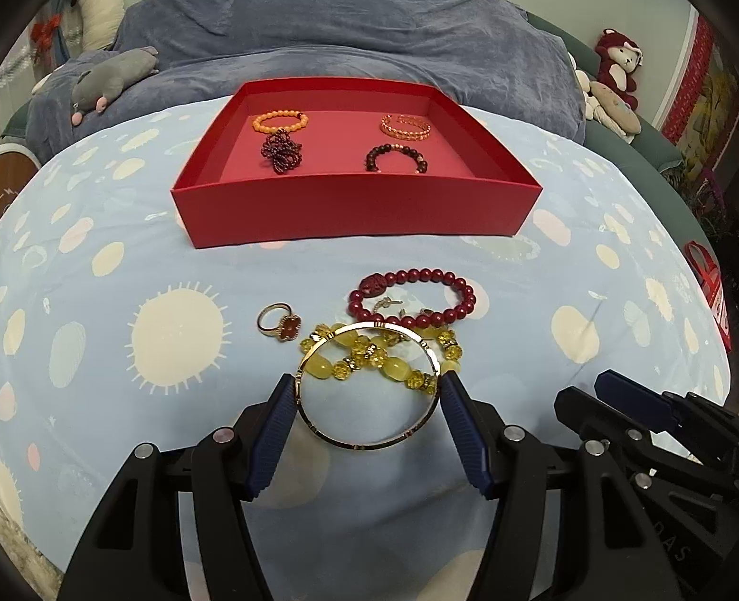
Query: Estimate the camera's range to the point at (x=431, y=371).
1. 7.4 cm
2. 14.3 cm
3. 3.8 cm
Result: 2. 14.3 cm
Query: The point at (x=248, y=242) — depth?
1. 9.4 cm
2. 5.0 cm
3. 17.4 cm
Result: 3. 17.4 cm
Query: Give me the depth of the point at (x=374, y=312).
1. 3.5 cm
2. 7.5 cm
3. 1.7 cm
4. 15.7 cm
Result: 4. 15.7 cm
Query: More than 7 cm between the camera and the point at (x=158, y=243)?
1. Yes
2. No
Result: 1. Yes
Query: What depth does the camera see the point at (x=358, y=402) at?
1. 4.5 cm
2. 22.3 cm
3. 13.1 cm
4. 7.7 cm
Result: 3. 13.1 cm
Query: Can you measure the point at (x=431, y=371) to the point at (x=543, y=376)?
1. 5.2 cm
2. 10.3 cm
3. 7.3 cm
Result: 3. 7.3 cm
